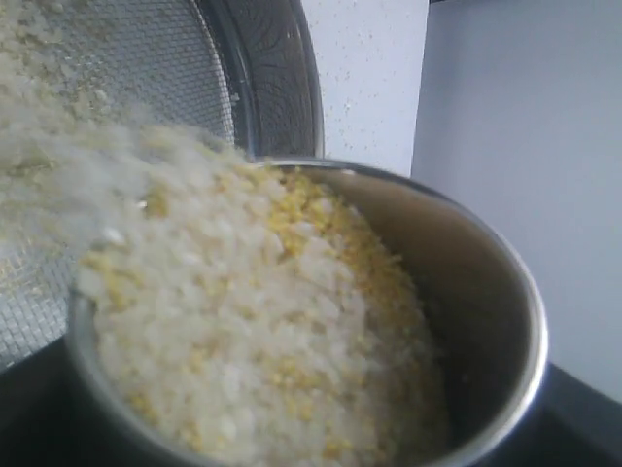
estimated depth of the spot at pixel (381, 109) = 44.2 centimeters
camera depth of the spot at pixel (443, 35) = 101.4 centimeters
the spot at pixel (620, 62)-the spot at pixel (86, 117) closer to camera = The spot at pixel (86, 117)
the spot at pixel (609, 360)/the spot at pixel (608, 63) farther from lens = The spot at pixel (608, 63)
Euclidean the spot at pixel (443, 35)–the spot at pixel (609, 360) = 68.2 centimeters
